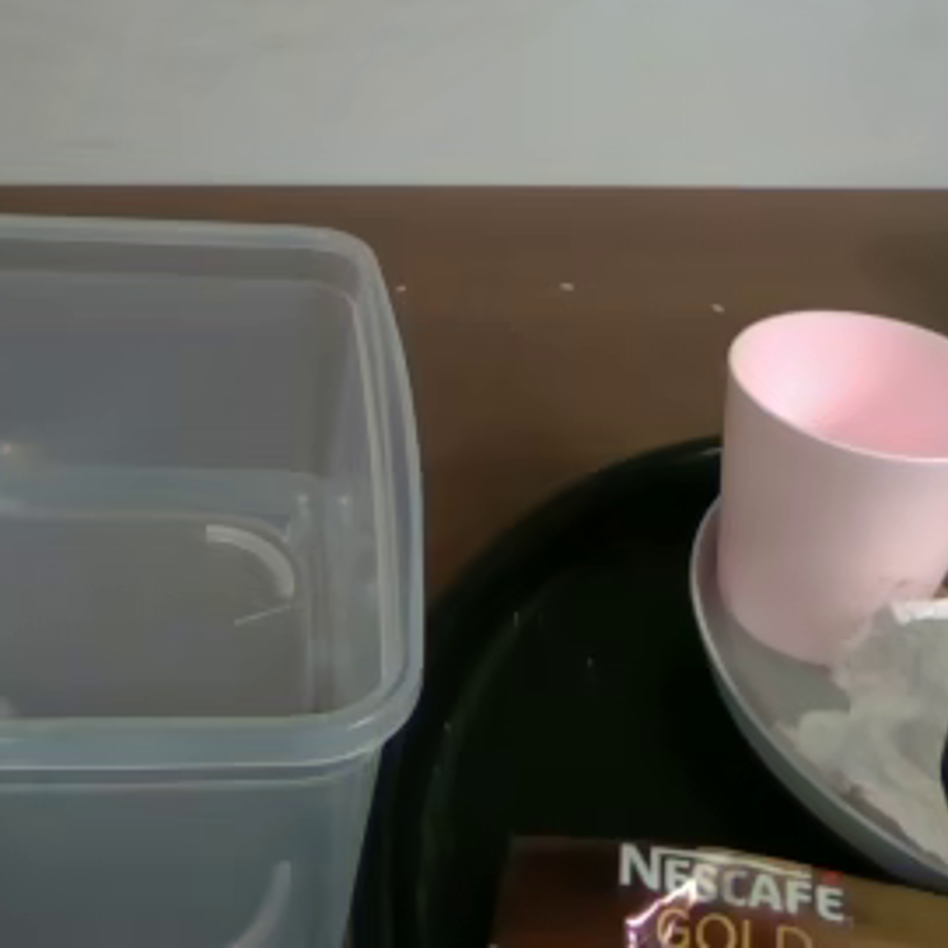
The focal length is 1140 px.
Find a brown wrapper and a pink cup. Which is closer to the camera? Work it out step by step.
Brown wrapper: pixel (592, 893), depth ≈ 25.6 cm
Pink cup: pixel (827, 456), depth ≈ 29.1 cm
Compare the depths: 25.6 < 29.1
Closer: brown wrapper
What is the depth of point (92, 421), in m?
0.369
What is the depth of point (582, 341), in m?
0.506
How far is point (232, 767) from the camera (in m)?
0.179
